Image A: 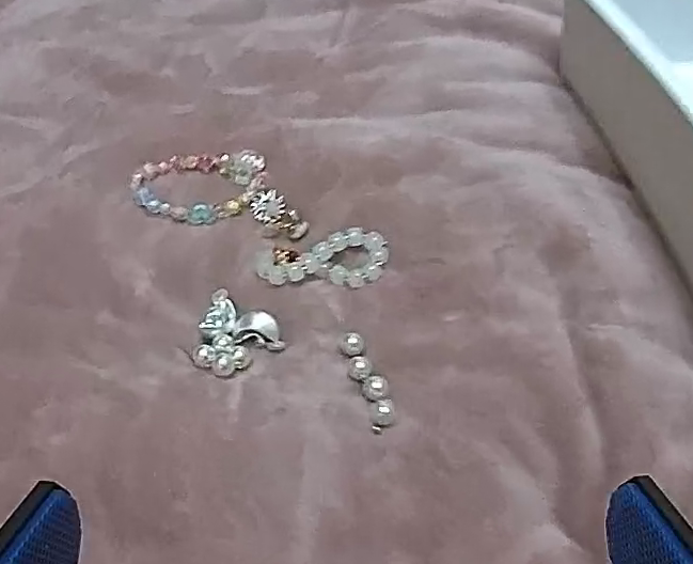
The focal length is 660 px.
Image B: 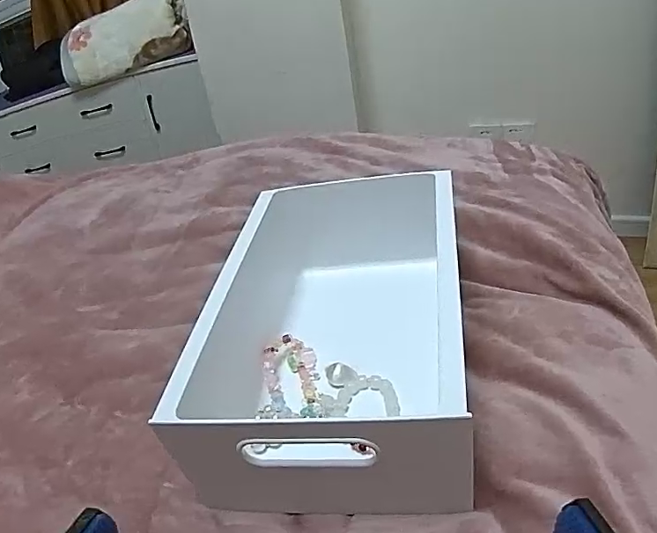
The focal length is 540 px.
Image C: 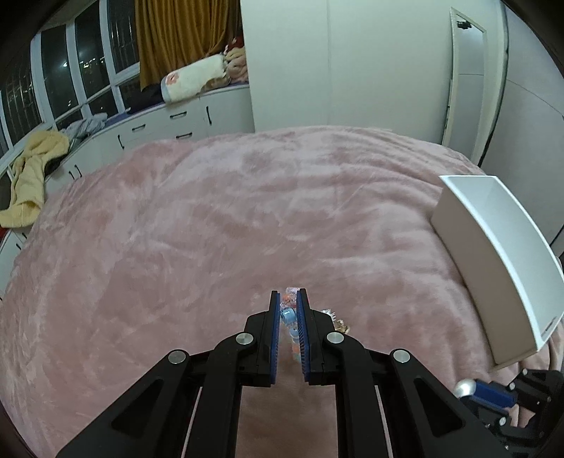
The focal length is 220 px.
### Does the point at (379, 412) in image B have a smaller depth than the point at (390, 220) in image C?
no

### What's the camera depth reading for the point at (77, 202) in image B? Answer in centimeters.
about 83.6 cm

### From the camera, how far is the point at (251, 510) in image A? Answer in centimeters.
about 26.7 cm

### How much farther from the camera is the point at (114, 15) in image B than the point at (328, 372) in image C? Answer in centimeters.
149.1 cm

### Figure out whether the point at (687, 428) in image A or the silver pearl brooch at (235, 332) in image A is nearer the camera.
the point at (687, 428) in image A

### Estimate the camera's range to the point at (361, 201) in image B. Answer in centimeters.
about 50.7 cm

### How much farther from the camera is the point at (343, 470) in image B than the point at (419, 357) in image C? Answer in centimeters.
10.8 cm

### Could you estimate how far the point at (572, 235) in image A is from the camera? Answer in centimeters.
about 35.4 cm

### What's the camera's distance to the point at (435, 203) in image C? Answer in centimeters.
about 33.6 cm

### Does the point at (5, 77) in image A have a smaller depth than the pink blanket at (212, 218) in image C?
no

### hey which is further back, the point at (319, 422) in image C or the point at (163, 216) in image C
the point at (163, 216) in image C

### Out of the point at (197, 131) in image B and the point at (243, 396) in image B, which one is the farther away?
the point at (197, 131) in image B

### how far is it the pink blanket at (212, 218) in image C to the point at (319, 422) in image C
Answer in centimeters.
about 32.2 cm

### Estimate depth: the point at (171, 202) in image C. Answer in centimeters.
about 36.2 cm

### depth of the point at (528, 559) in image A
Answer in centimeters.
about 24.8 cm

